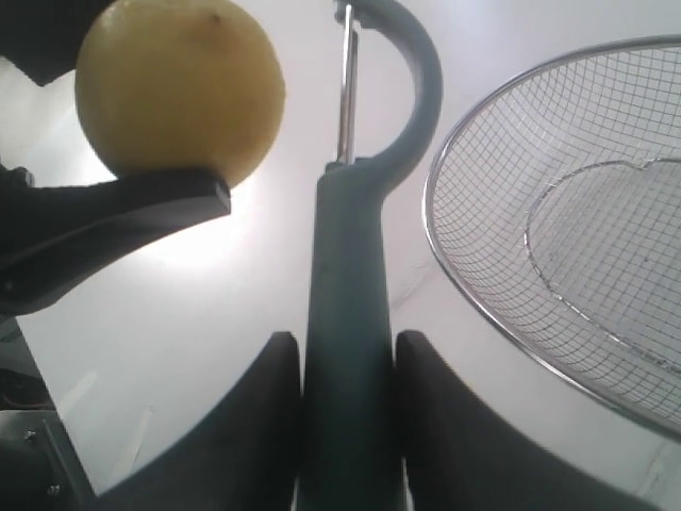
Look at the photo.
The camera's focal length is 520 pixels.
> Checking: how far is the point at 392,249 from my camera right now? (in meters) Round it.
About 0.41 m.
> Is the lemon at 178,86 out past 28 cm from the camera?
Nope.
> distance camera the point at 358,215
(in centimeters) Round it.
About 12 cm.
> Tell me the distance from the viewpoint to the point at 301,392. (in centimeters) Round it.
About 11 cm.
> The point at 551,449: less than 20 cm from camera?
Nope.
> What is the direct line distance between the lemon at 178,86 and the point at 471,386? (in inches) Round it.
About 10 in.
